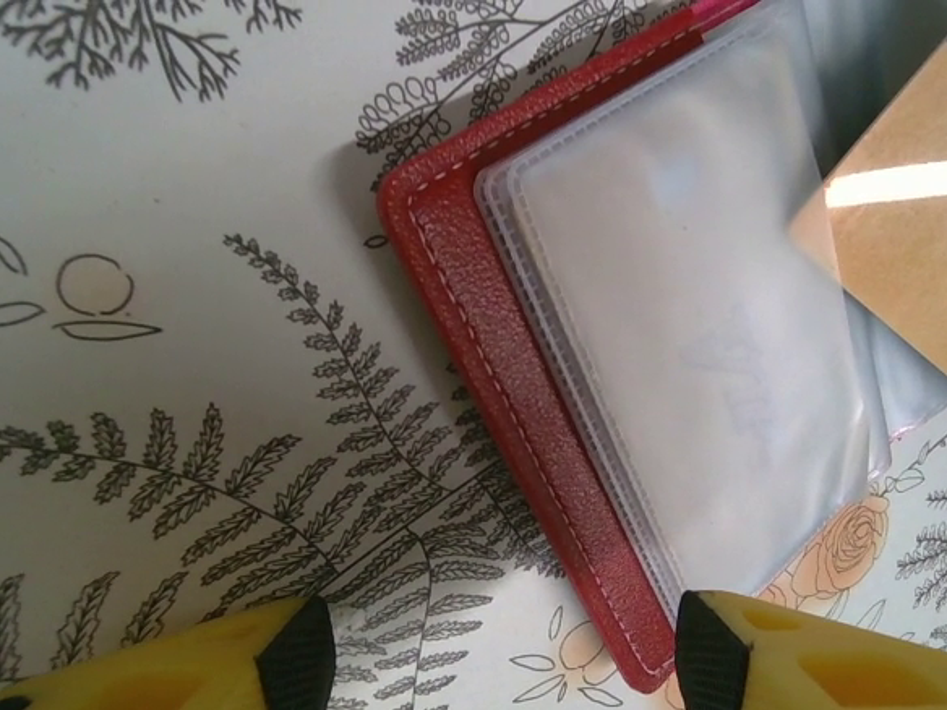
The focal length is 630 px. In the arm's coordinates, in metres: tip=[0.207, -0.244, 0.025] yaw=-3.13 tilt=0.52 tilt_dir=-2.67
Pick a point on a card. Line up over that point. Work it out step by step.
Card: pixel (925, 243)
Spot straight below the gripper: (468, 581)
Gap right in the picture: about 0.082 m
Gap up in the picture: about 0.053 m
Picture right, in the arm's axes = (cos(yaw), sin(yaw)) = (cos(-3.13), sin(-3.13)) = (-1.000, -0.012)
Picture up, in the arm's axes = (-sin(yaw), cos(yaw)) = (0.012, -1.000)
Move = gap right * picture right + gap up * picture up = 0.082 * (-1.000, -0.012) + 0.053 * (0.012, -1.000) = (-0.081, -0.054) m
Target = tip + move = (0.207, -0.244) + (-0.081, -0.054) = (0.126, -0.298) m
Distance to move = sqrt((-0.081)^2 + (-0.054)^2) = 0.097 m
Already lined up (within 0.02 m)? 0.097 >= 0.02, so no
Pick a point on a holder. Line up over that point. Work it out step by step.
Holder: pixel (519, 423)
Spot straight below the gripper: (468, 581)
Gap right in the picture: about 0.005 m
Gap up in the picture: about 0.028 m
Picture right, in the arm's axes = (cos(yaw), sin(yaw)) = (cos(-3.13), sin(-3.13)) = (-1.000, -0.012)
Picture up, in the arm's axes = (-sin(yaw), cos(yaw)) = (0.012, -1.000)
Move = gap right * picture right + gap up * picture up = 0.005 * (-1.000, -0.012) + 0.028 * (0.012, -1.000) = (-0.005, -0.028) m
Target = tip + move = (0.207, -0.244) + (-0.005, -0.028) = (0.202, -0.272) m
Distance to move = sqrt((-0.005)^2 + (-0.028)^2) = 0.028 m
Already lined up (within 0.02 m)? 0.028 >= 0.02, so no
